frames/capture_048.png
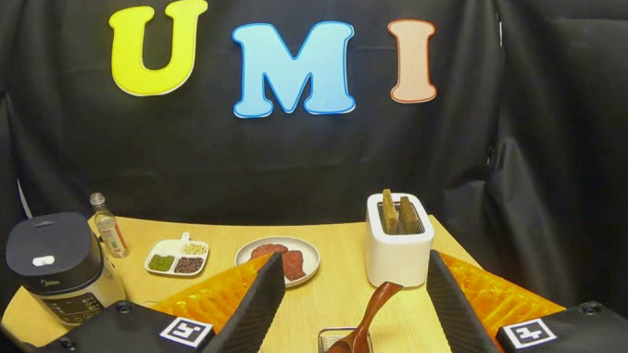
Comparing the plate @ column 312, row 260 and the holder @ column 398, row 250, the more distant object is the plate.
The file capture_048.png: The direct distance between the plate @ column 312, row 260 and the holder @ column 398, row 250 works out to 23.3 centimetres.
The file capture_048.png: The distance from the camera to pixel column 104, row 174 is 84.5 centimetres.
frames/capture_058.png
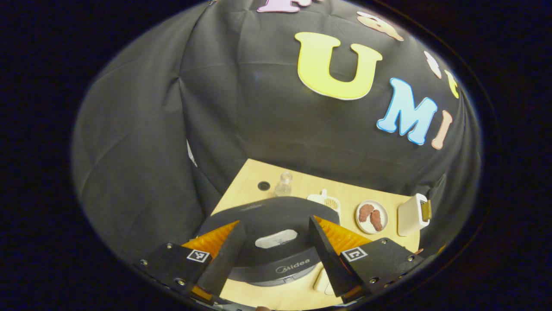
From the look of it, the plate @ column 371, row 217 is 50.0 centimetres from the camera.
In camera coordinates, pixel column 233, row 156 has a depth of 76.6 centimetres.
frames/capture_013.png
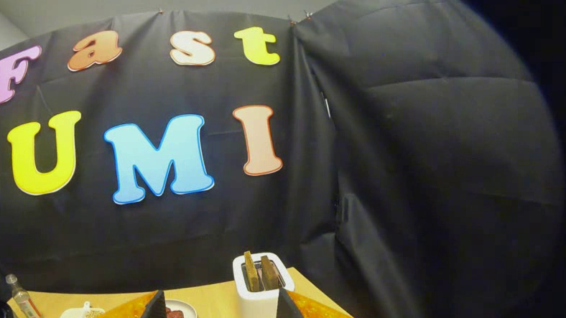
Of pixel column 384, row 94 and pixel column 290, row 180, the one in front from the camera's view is pixel column 384, row 94.
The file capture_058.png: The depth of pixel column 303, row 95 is 47.5 centimetres.
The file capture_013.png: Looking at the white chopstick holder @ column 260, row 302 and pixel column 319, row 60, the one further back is pixel column 319, row 60.
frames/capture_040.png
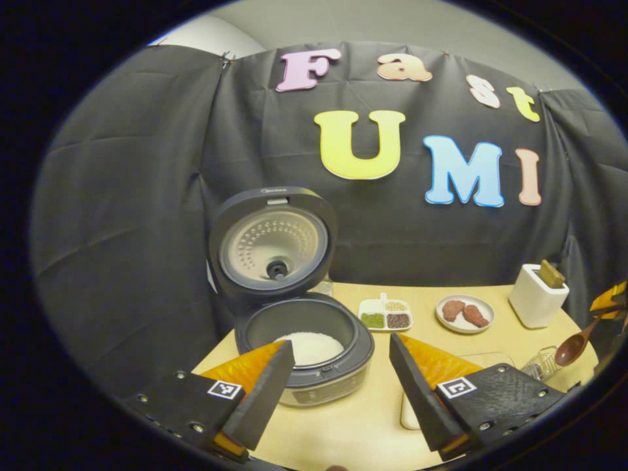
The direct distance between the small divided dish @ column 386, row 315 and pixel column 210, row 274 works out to 80.1 centimetres.
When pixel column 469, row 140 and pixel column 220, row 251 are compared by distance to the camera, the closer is pixel column 220, row 251.
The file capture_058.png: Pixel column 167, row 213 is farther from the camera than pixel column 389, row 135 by 12.8 centimetres.
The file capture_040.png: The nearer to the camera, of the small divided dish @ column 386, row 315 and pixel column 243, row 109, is the small divided dish @ column 386, row 315.
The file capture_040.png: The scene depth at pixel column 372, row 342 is 30.9 centimetres.
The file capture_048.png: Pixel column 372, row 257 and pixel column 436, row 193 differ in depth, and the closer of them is pixel column 372, row 257.
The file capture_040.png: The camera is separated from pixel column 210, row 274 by 91.0 centimetres.
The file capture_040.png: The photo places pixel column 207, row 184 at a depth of 85.8 centimetres.
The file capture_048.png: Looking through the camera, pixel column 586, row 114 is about 57.0 centimetres away.
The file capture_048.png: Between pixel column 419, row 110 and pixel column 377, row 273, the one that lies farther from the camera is pixel column 419, row 110.
